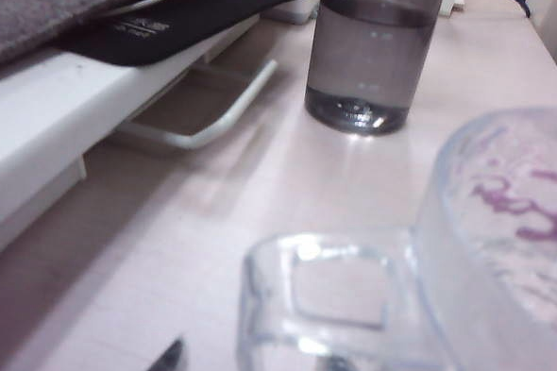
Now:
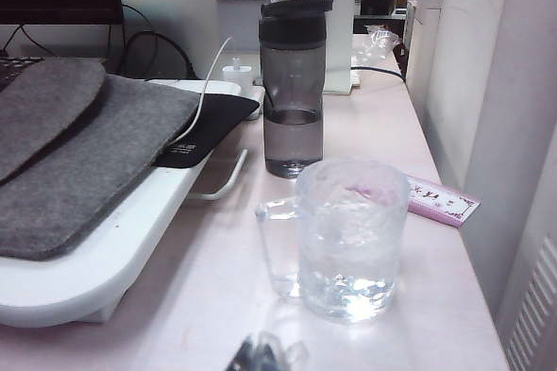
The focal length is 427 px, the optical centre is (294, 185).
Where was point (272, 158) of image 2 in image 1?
[319, 88]
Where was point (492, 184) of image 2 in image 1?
out of view
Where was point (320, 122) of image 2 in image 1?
[427, 33]
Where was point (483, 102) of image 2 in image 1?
out of view
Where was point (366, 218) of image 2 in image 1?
out of view
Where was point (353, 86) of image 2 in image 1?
[455, 6]
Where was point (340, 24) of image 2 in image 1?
out of view
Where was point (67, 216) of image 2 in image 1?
out of view
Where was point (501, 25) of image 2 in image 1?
out of view
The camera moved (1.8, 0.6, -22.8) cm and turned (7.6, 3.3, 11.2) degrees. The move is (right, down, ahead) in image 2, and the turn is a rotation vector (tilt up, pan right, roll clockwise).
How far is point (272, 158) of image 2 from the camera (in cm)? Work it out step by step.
Same point in image 1: (319, 88)
Lens distortion: small
Corrected for the turn = (319, 88) rotated by (-7.6, -3.3, -11.2) degrees = (281, 145)
Parallax in y = 145 - 158 = -13 px
Pixels from centre = 145 - 185 = -40 px
Depth = (focal length · move down - pixels from centre · move ahead) / parallax = (427 · 0.6 - (-40) · (-22.8)) / (-13) = (256.2 - 912) / (-13) = -655.8 / (-13) = 50.4 cm
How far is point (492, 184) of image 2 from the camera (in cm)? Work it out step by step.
Same point in image 1: out of view, so can't triangulate
Estimated depth ≈ 49.3 cm
